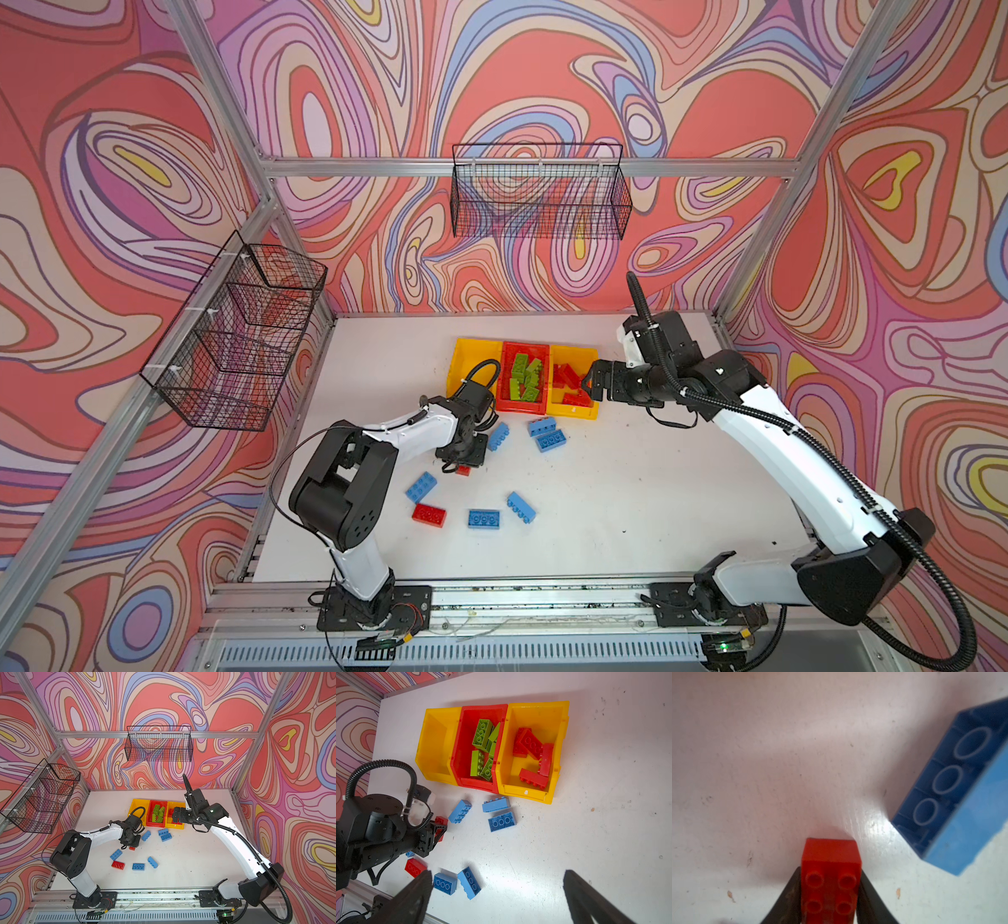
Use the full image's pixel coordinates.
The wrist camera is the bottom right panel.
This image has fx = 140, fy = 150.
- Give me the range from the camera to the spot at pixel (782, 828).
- approximately 8.6 cm
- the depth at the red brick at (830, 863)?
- approximately 7.2 cm
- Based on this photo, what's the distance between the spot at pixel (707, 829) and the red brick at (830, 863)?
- approximately 8.1 cm
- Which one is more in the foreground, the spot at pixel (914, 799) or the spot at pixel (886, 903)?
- the spot at pixel (914, 799)
